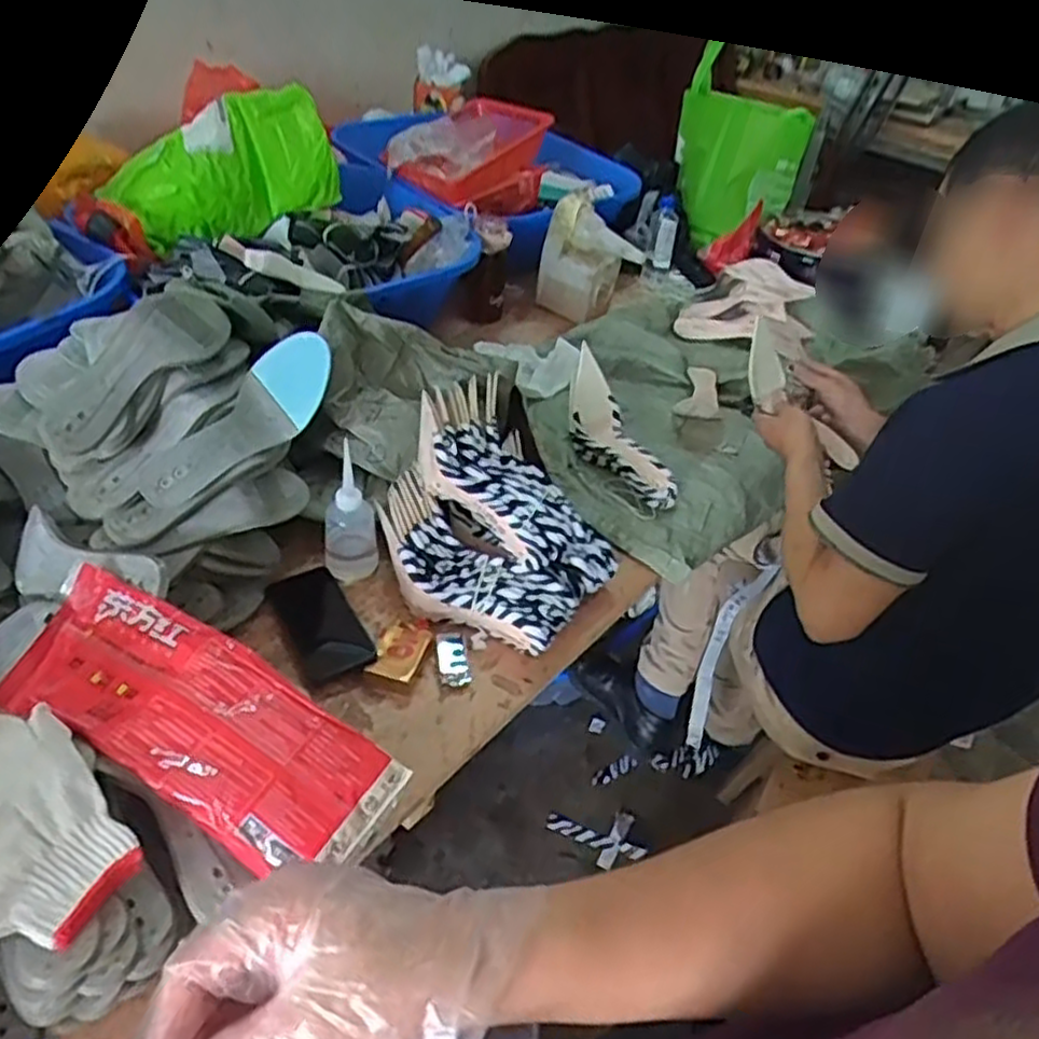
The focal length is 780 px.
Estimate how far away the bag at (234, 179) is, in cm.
125.6
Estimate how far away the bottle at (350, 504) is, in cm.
93.1
